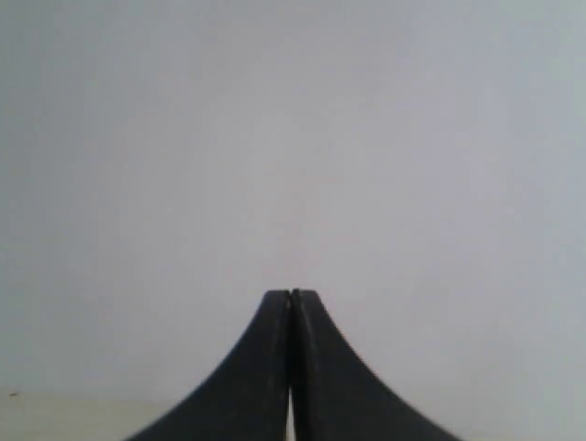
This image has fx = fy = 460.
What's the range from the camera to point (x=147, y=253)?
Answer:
25.6 in
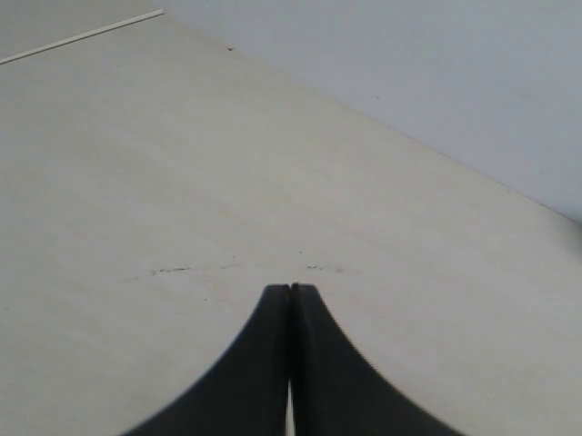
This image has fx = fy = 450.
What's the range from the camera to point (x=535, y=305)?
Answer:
17.9 in
